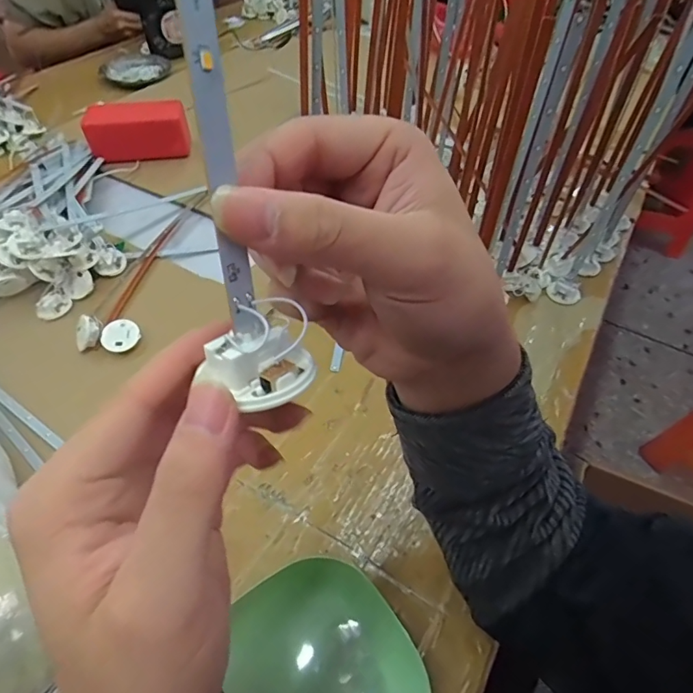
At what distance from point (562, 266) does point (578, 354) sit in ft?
0.47

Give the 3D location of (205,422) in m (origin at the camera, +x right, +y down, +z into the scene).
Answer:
(-0.038, 0.021, 0.122)

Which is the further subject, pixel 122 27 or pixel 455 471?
pixel 122 27

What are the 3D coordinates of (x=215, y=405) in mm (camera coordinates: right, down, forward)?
(-36, 16, 124)

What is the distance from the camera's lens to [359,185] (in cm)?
15.6

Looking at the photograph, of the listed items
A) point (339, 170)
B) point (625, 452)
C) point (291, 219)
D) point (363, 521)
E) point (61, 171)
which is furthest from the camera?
point (625, 452)

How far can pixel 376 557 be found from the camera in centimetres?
36.9

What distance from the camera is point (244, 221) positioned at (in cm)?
12.0

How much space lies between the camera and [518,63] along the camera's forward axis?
43.6 cm

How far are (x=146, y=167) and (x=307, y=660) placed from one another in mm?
749

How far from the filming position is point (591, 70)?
1.581 feet

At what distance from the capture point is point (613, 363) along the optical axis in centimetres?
153.2

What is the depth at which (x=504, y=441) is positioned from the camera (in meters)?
0.21

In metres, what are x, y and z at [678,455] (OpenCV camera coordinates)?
(0.872, 0.287, 1.193)

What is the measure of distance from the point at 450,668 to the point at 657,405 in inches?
56.20

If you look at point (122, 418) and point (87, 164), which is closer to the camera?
point (122, 418)

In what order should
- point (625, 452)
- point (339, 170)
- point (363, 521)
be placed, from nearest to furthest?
point (339, 170) < point (363, 521) < point (625, 452)

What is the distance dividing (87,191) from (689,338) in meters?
1.86

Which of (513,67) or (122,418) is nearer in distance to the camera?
(122,418)

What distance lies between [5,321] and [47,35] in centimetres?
107.3

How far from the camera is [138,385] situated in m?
0.14

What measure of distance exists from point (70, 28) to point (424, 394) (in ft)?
4.89

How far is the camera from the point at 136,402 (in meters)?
0.14
